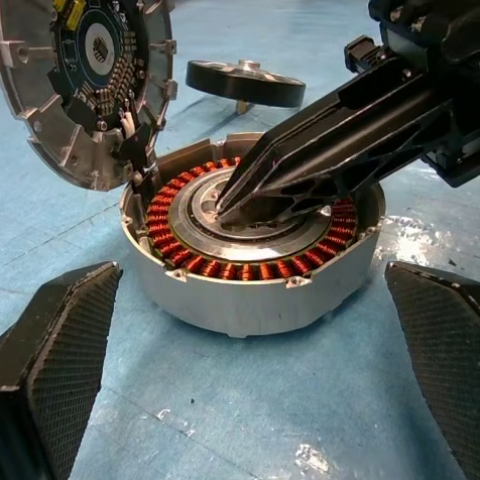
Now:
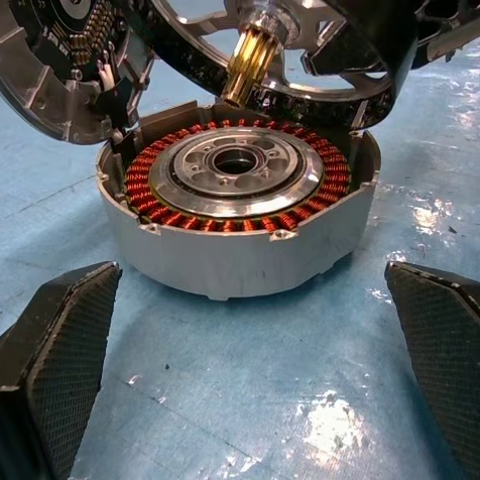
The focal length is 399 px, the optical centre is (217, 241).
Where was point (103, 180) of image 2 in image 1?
[127, 223]
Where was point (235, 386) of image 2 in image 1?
[255, 419]
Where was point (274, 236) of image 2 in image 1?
[290, 283]
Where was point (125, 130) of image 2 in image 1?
[144, 171]
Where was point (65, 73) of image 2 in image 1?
[92, 126]
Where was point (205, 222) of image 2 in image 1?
[224, 266]
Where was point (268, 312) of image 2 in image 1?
[283, 346]
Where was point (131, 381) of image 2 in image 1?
[160, 415]
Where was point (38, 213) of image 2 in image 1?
[61, 246]
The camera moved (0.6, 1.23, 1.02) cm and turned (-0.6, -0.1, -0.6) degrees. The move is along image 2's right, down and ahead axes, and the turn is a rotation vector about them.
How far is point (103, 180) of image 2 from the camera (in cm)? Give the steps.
In image 1: (127, 223)
Lens distortion: small
With the camera's turn undone = (127, 223) rotated by (0.6, 0.1, 0.6) degrees = (128, 218)
Shift in y = 218 - 180 = 38 px
Pixels from centre = 218 - 241 = -23 px
Depth = (focal length * move down - pixels from centre * move ahead) / shift = (399 * 1.23 - (-23) * 1.02) / 38 = (490.77 - (-23.46)) / 38 = 514.23 / 38 = 13.5 cm
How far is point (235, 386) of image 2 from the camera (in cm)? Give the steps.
In image 1: (255, 419)
Lens distortion: small
With the camera's turn undone = (255, 419) rotated by (0.6, 0.1, 0.6) degrees = (254, 414)
Shift in y = 414 - 386 = 28 px
Pixels from centre = 414 - 241 = 173 px
Depth = (focal length * move down - pixels from centre * move ahead) / shift = (399 * 1.23 - 173 * 1.02) / 28 = (490.77 - 176.46) / 28 = 314.31 / 28 = 11.2 cm
